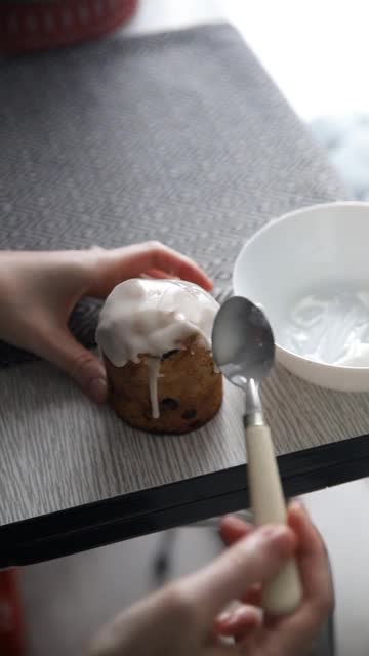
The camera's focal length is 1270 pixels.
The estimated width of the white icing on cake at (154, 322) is 7.8 cm.
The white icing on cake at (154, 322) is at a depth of 70.8 cm.
